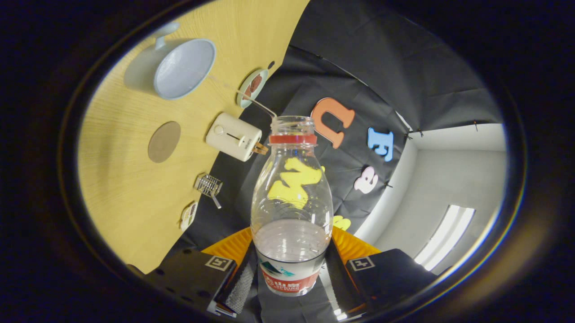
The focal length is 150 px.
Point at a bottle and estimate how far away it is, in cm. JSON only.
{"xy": [292, 207], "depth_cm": 8.7}
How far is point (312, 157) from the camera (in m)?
0.098
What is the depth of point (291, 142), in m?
0.089
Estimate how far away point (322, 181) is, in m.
0.096
